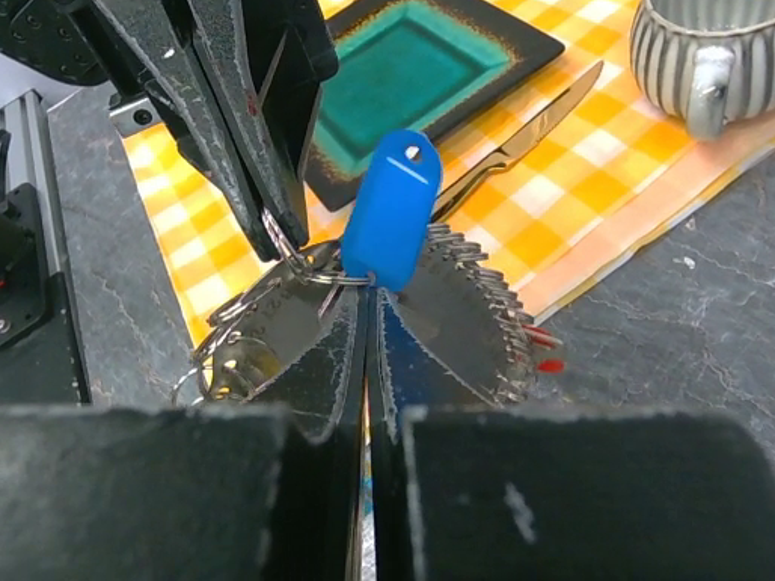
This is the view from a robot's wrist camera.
Q1. In a mirrored, selfie-style preview of this shot, which way from the ribbed grey cup at pixel (x=709, y=67) is the blue-headed key at pixel (x=382, y=245): right or left?
A1. Right

Q2. Which image half, right or left, should the arm drop a lid in so it is on the other side from the knife at pixel (x=555, y=112)?
A2. Left

Q3. Shove the knife at pixel (x=555, y=112) toward the blue-headed key at pixel (x=382, y=245): does it go left or right in this picture?
A3. Left

Q4. If a gradient fades the image to black at its top edge, which of the ribbed grey cup at pixel (x=709, y=67) or the blue-headed key at pixel (x=382, y=245) would be dimmed more?
A4. The ribbed grey cup

Q5. Counting pixel rows from the top of the image, which of the blue-headed key at pixel (x=382, y=245) or the knife at pixel (x=555, y=112) has the higher row index?
A5. The blue-headed key

Q6. Turn this picture through a full turn: is the ribbed grey cup at pixel (x=709, y=67) then on the right or left of it?
A6. Right

